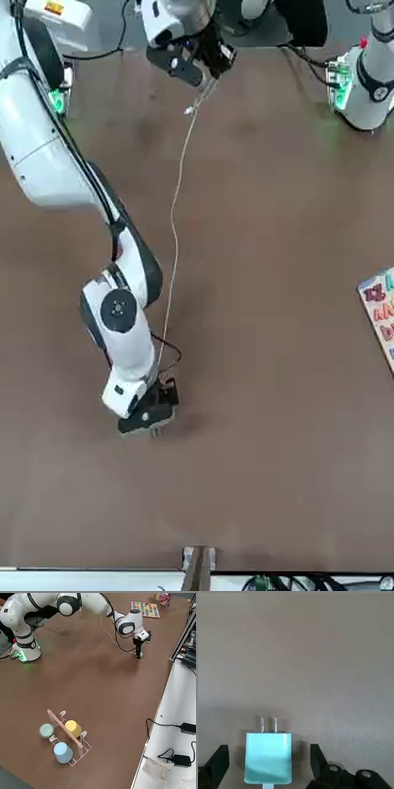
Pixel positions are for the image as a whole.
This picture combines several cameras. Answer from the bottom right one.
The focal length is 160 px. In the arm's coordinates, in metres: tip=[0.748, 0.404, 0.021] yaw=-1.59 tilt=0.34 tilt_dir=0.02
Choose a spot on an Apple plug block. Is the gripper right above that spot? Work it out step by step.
Apple plug block: at (268, 760)
Spot straight below the gripper: (270, 747)
Gap right in the image ≈ 0.000 m
Gap up in the image ≈ -0.010 m
Image right, in the arm's axes = (cos(yaw), sin(yaw)) = (cos(-1.59), sin(-1.59)) = (-0.019, -1.000)
Image up, in the arm's axes = (-sin(yaw), cos(yaw)) = (1.000, -0.019)
Move = gap right · image right + gap up · image up = 0.000 · (-0.019, -1.000) + (-0.010) · (1.000, -0.019) = (-0.010, 0.000) m
Target = tip + move = (0.748, 0.404) + (-0.010, 0.000) = (0.738, 0.404) m
Distance to move = √((-0.010)² + 0.000²) = 0.010 m
Lined up (within 0.02 m)? 0.010 < 0.02, so yes
